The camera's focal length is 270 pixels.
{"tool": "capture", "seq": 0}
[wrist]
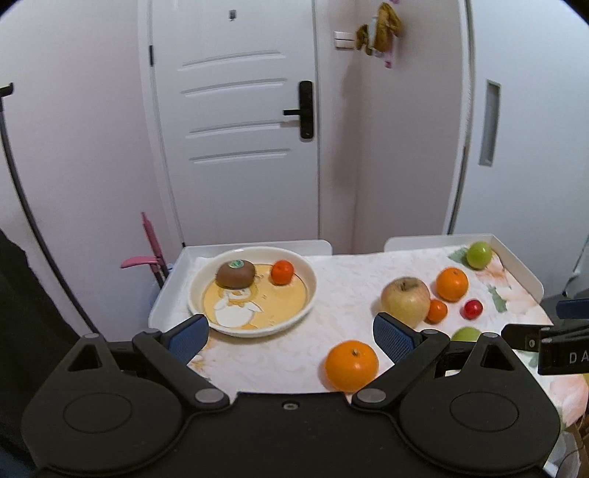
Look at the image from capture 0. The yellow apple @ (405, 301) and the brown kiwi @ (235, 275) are 24.7 cm apart.
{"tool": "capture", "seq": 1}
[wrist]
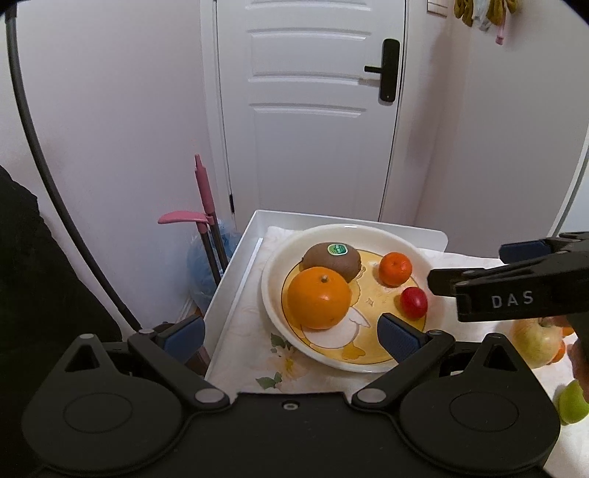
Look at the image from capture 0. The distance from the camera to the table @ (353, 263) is 48.0 cm.
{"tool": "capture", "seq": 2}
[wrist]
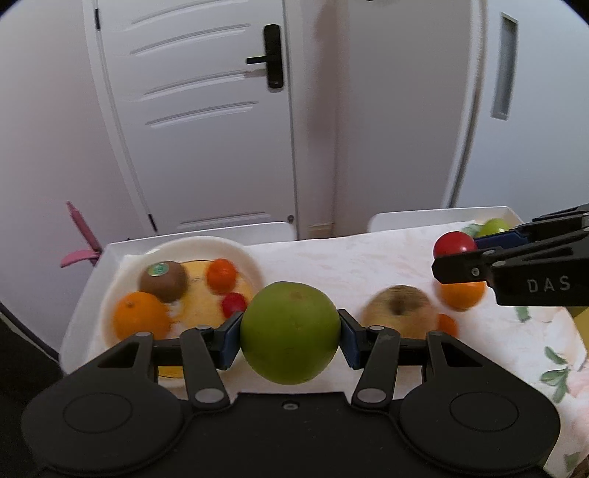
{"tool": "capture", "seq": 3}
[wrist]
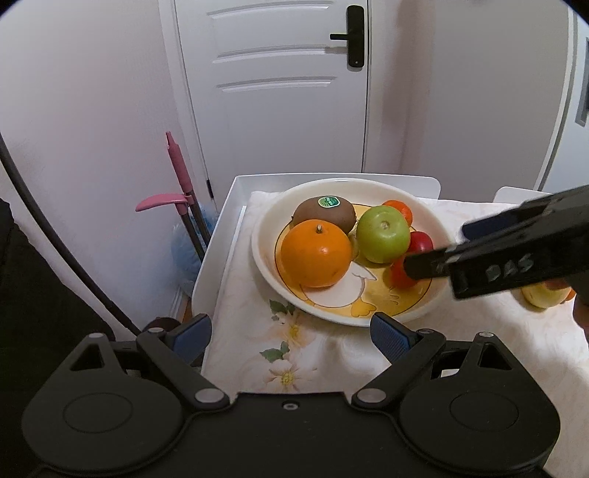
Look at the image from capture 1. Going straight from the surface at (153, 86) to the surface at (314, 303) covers 83.9 cm.
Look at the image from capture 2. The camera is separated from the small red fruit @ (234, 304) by 26.3 cm.
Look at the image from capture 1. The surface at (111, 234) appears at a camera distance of 62.7 cm.
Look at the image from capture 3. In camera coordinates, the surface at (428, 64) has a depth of 71.4 cm.
